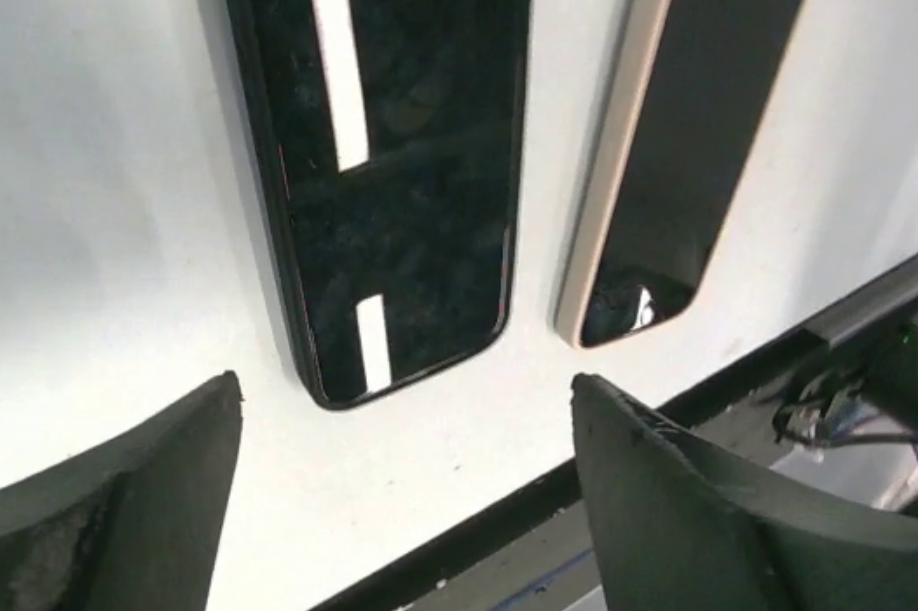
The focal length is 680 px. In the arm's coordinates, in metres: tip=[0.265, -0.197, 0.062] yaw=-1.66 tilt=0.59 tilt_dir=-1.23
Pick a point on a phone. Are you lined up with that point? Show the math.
Phone: pixel (718, 0)
Going straight down, the gripper lands at: (305, 278)
Error right in the image ≈ 0.143 m
Error up in the image ≈ 0.054 m
Image right, in the arm's axes = (cos(yaw), sin(yaw)) = (cos(-1.66), sin(-1.66)) = (-0.089, -0.996)
Image up, in the arm's axes = (-sin(yaw), cos(yaw)) = (0.996, -0.089)
Move = error right × image right + error up × image up = 0.143 × (-0.089, -0.996) + 0.054 × (0.996, -0.089) = (0.041, -0.147) m
New position = tip + move = (0.265, -0.197) + (0.041, -0.147) = (0.306, -0.344) m
Length of the move = √(0.041² + (-0.147)²) = 0.153 m
Lined up (within 0.02 m)? 0.153 ≥ 0.02, so no
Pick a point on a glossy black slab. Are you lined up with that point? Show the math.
Glossy black slab: pixel (409, 226)
Going straight down, the gripper lands at: (305, 278)
Error right in the image ≈ 0.033 m
Error up in the image ≈ 0.007 m
Image right, in the arm's axes = (cos(yaw), sin(yaw)) = (cos(-1.66), sin(-1.66)) = (-0.089, -0.996)
Image up, in the arm's axes = (-sin(yaw), cos(yaw)) = (0.996, -0.089)
Move = error right × image right + error up × image up = 0.033 × (-0.089, -0.996) + 0.007 × (0.996, -0.089) = (0.004, -0.033) m
New position = tip + move = (0.265, -0.197) + (0.004, -0.033) = (0.269, -0.230) m
Length of the move = √(0.004² + (-0.033)²) = 0.033 m
Lined up (within 0.02 m)? 0.033 ≥ 0.02, so no
